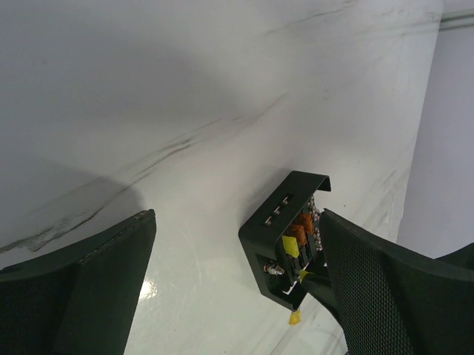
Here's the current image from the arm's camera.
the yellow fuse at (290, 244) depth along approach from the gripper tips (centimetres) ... 2
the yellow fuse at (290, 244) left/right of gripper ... right
